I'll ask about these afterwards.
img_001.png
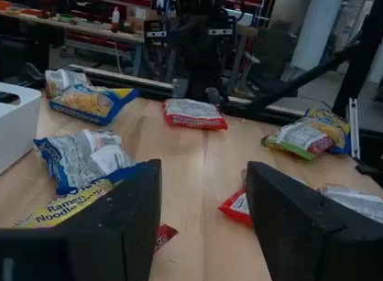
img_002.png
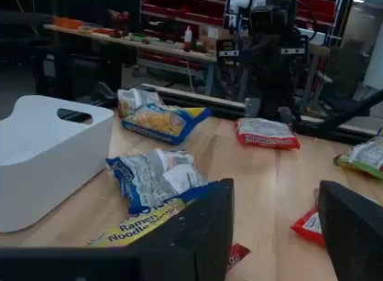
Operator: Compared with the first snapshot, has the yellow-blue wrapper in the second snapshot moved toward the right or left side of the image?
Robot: Right.
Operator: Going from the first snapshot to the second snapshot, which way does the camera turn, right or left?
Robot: Left.
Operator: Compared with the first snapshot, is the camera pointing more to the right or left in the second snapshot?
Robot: Left.
